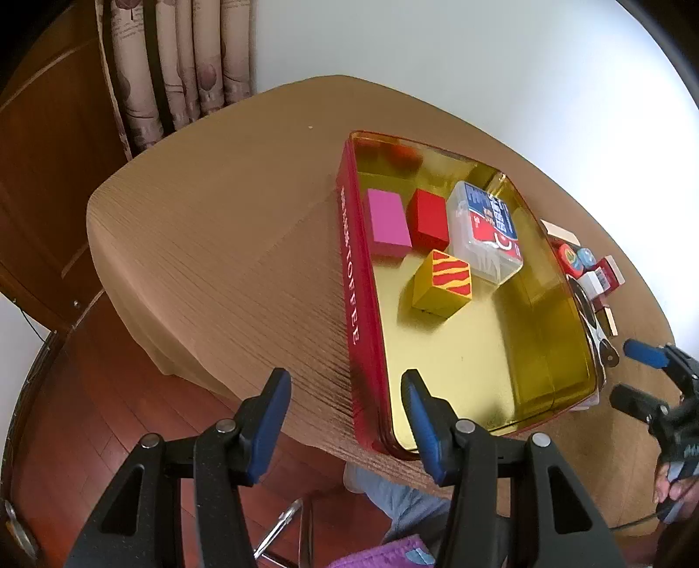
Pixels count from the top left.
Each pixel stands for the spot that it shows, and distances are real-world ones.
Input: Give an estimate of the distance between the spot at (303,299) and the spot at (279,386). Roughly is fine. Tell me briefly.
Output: Straight line: 4 in.
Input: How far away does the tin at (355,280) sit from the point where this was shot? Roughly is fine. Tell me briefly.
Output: Roughly 6 in.
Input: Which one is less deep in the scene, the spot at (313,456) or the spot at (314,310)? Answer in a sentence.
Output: It's the spot at (314,310).
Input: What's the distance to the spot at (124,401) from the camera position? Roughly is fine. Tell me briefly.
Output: Looks like 23 in.
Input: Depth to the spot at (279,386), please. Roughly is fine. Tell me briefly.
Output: Depth: 4 in.
